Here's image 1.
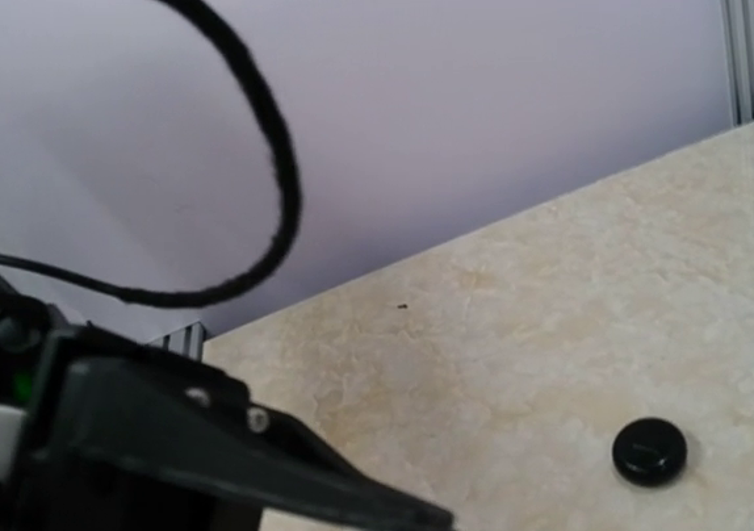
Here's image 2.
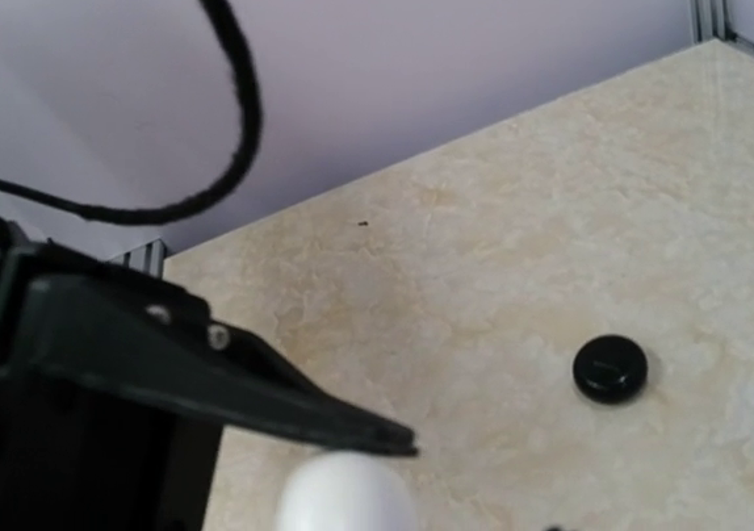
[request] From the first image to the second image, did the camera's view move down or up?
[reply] down
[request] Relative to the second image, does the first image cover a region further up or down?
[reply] up
